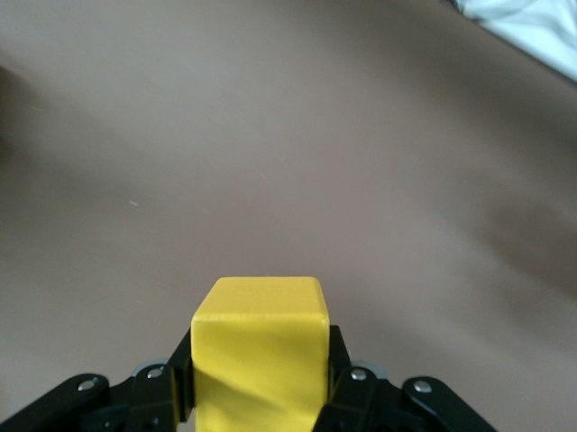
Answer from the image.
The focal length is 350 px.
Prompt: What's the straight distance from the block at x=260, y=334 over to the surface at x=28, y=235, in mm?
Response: 526 millimeters.

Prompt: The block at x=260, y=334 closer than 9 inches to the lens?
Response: Yes.

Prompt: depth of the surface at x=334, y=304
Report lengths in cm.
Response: 50.9 centimeters.

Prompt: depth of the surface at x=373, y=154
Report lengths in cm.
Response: 48.5 centimeters.

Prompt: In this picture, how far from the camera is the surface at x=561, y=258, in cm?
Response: 49.8 centimeters.

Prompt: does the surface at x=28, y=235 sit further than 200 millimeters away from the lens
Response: Yes.

